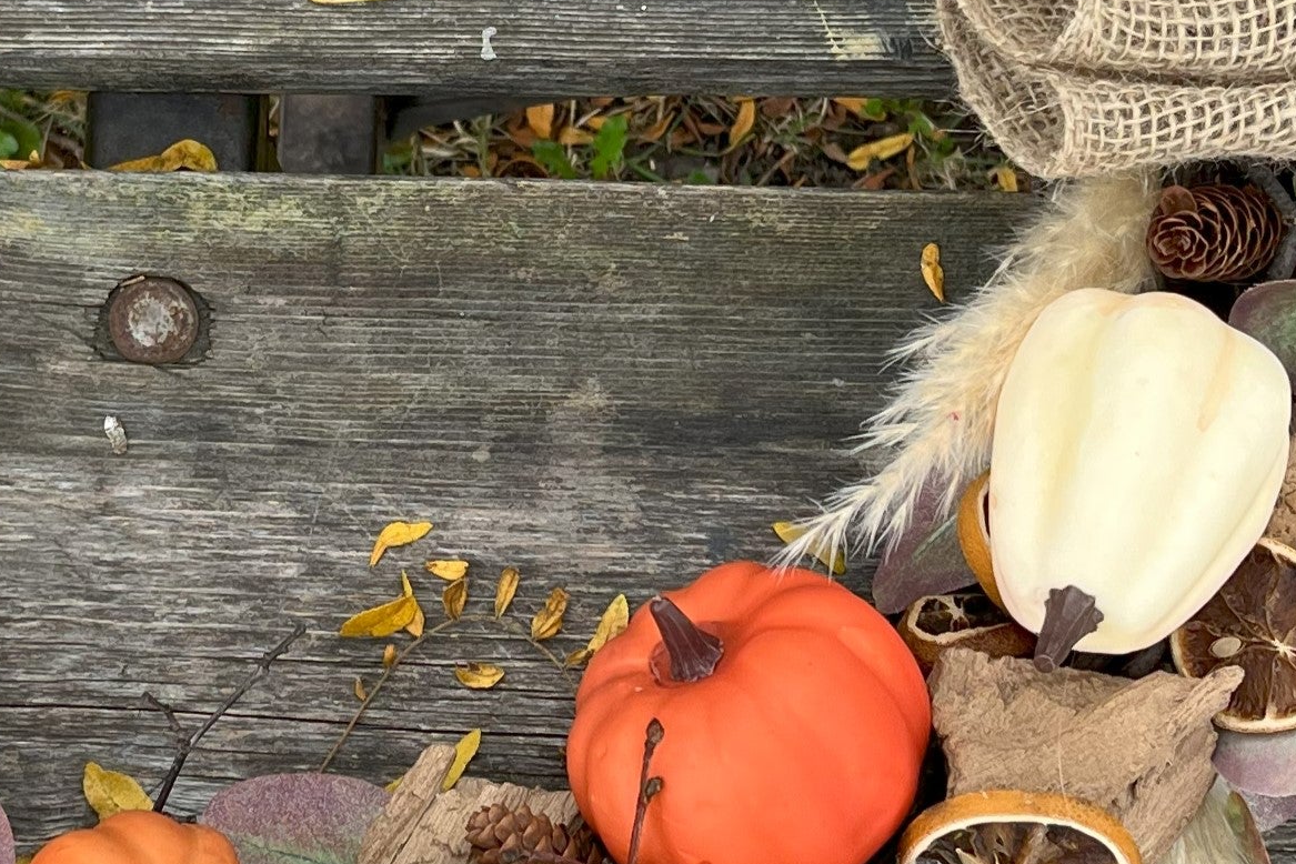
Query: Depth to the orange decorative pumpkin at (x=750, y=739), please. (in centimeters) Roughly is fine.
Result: 80
